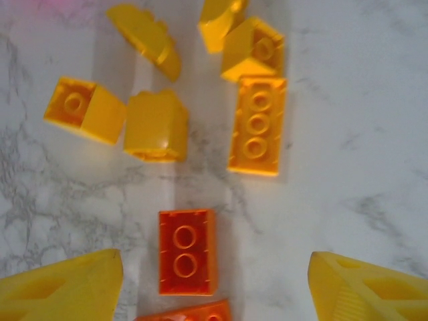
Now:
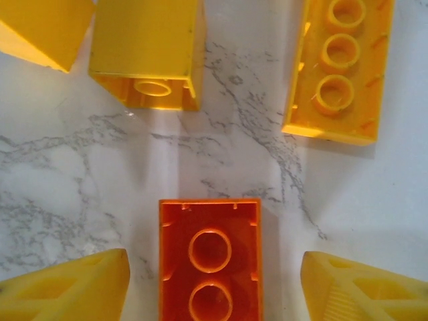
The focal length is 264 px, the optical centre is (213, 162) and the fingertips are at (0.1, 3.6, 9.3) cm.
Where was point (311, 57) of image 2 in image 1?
[242, 128]
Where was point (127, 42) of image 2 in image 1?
[140, 133]
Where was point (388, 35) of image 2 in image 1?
[283, 113]
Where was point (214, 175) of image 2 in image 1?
[194, 198]
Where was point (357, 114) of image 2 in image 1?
[269, 159]
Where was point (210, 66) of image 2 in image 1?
[190, 135]
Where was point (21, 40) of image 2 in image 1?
[88, 134]
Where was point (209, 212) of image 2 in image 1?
[184, 217]
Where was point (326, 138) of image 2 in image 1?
[251, 173]
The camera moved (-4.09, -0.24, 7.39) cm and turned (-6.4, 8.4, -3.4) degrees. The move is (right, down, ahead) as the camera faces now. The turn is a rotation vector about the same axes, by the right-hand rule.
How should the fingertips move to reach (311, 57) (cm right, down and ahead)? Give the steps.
In image 1: (242, 128)
Lens distortion: small
Corrected for the turn = (242, 128) rotated by (6.4, -8.4, 3.4) degrees = (206, 98)
Disparity in x = 206 - 311 = -105 px
Pixels from centre = 206 - 213 = -7 px
Depth = (focal length × move right - pixels from centre × move ahead) / disparity = (264 × (-4.09) - (-7) × 7.39) / (-105) = (-1079.76 - (-51.73)) / (-105) = -1028.03 / (-105) = 9.8 cm
Right of the camera = (x - centre x) × depth / focal length = (311 - 213) × 9.8 / 264 = 3.6 cm
Down from the camera = (y - centre y) × depth / focal length = (57 - 162) × 9.8 / 264 = -3.9 cm
From the fingertips = (right, down, depth) - fingertips = (3.6, -3.9, 9.8) - (0.1, 3.6, 9.3) = (3.5, -7.5, 0.5) cm
Would closing now pinch that exact spot? no
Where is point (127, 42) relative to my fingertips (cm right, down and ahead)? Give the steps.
In image 1: (140, 133)
Lens distortion: small
Corrected for the turn = (140, 133) rotated by (6.4, -8.4, 3.4) degrees = (97, 94)
Disparity in y = 94 - 42 = 52 px
Pixels from centre = 94 - 162 = -68 px
Depth = (focal length × move down - pixels from centre × move ahead) / disparity = (264 × (-0.24) - (-68) × 7.39) / 52 = (-63.36 - (-502.52)) / 52 = 439.16 / 52 = 8.4 cm
Right of the camera = (x - centre x) × depth / focal length = (127 - 213) × 8.4 / 264 = -2.7 cm
Down from the camera = (y - centre y) × depth / focal length = (42 - 162) × 8.4 / 264 = -3.8 cm
From the fingertips = (right, down, depth) - fingertips = (-2.7, -3.8, 8.4) - (0.1, 3.6, 9.3) = (-2.8, -7.4, -0.9) cm
Would closing now pinch that exact spot? no
